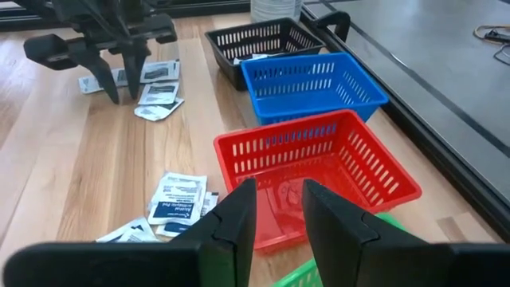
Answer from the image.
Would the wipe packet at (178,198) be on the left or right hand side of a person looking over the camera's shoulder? left
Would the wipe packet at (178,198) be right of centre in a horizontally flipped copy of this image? yes
